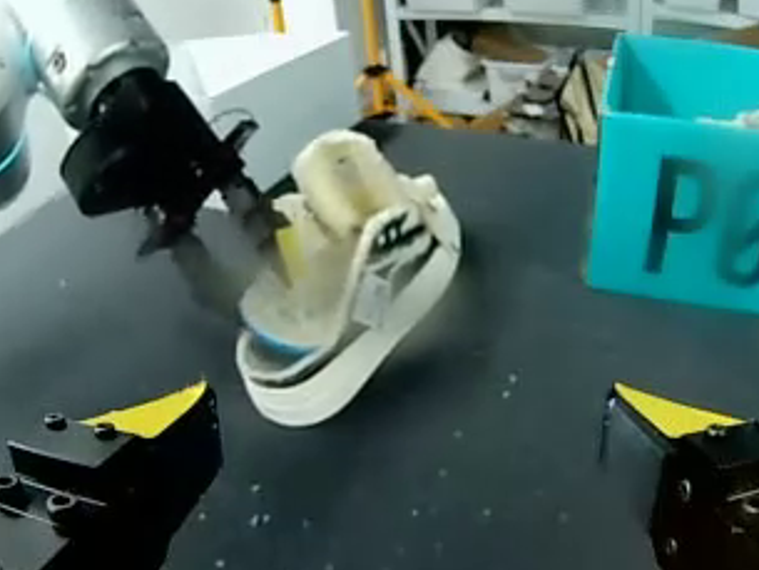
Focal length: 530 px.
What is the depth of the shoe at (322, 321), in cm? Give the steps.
Actual size ≈ 20.0 cm
Edge pixels: (273, 420), (396, 175)
Apparent size = √((396 - 273)² + (420 - 175)²) = 274 px
Depth = focal length · actual size / apparent size = 530 · 20.0 / 274 = 38.7 cm
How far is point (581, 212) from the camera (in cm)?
52.8
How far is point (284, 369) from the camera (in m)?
0.324
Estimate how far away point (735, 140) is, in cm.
31.0
